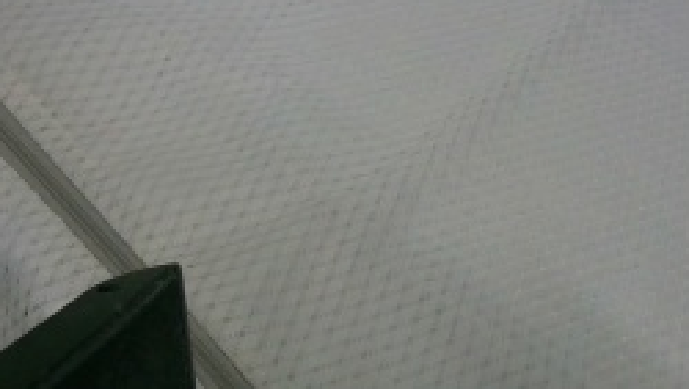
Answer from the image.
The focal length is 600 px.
Input: How far does the camera sit from the zipper strip at (122,255)? A rough figure will do. Write numbers in words.
Output: Twenty-one centimetres.
Input: How far does the camera sit from the spot at pixel (100,51)? A rough figure will do. Write numbers in words.
Output: Twenty-seven centimetres.
Input: How far does the camera sit from the spot at pixel (31,31)? A rough figure will do. Write numbers in words.
Output: Twenty-eight centimetres.
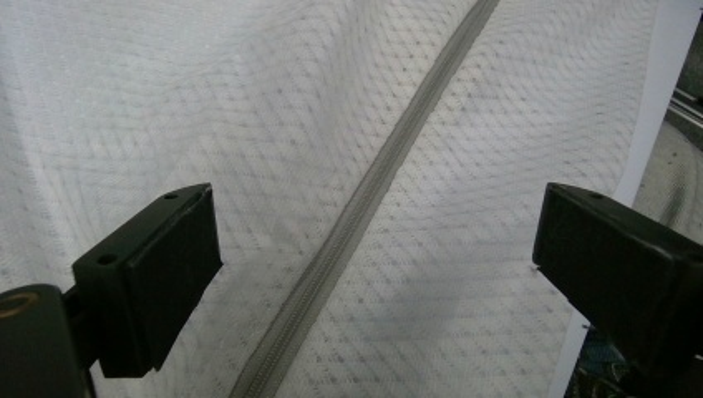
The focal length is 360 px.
Input: How far does the camera sit from the spot at pixel (236,320)? A rough figure will do. Write numbers in words.
Output: Thirteen centimetres.
Input: How far does the camera sit from the spot at pixel (57,256)? A rough figure will do. Write numbers in words.
Output: Twelve centimetres.
Input: How far does the camera sit from the spot at pixel (508,62)? A rough figure will do. Write numbers in words.
Output: Seventeen centimetres.
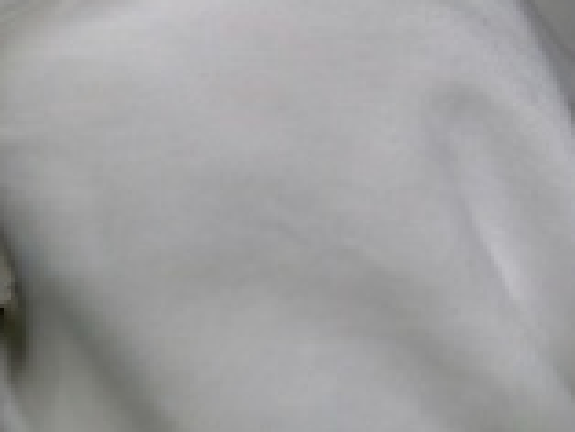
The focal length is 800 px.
Input: How far does the camera sit from the spot at pixel (228,386)? A rough figure will do. Write numbers in words.
Output: Eight centimetres.
Input: How far does the camera sit from the spot at pixel (31,228)? A rough figure will do. Write numbers in words.
Output: Nine centimetres.
Input: How far does the camera sit from the spot at pixel (166,324)? A rough figure will do. Write numbers in words.
Output: Eight centimetres.
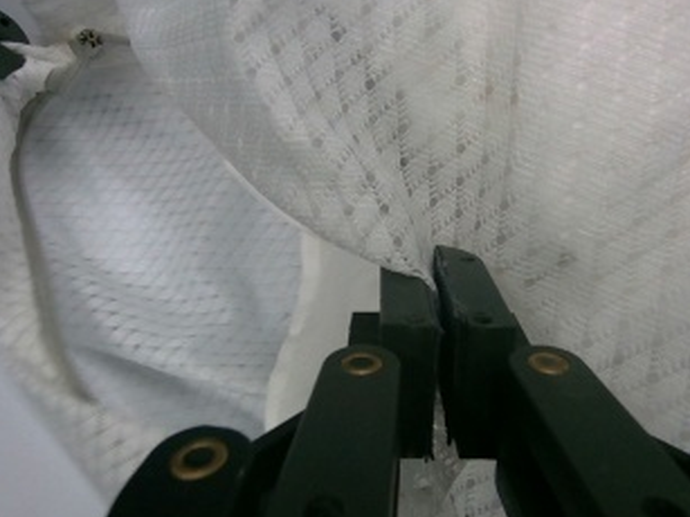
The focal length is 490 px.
Input: How far does the camera sit from the spot at pixel (189,327)? A rough figure will do. Write numbers in words.
Output: Twenty centimetres.
Input: How far does the camera sit from the spot at pixel (475,376)? A rough figure will do. Write numbers in words.
Output: Eight centimetres.
Input: How far does the camera sit from the spot at pixel (162,127)? A rough figure will do. Write numbers in words.
Output: Twenty-two centimetres.
